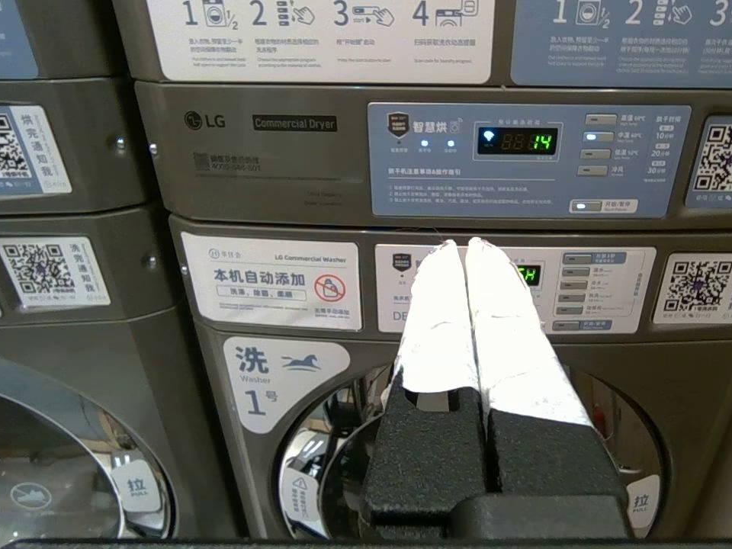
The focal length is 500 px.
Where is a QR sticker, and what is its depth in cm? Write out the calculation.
Pixel: (52, 264)
Edges: (8, 273), (99, 270)
Size in the image = √((99 - 8)² + (273 - 270)²) = 91 px
Actual size ≈ 9.6 cm
Distance = focal length × actual size / size in the image = 500 × 9.6 / 91 = 52.7 cm
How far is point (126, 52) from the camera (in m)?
0.44
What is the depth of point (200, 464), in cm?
70.2
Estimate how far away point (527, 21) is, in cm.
38.5
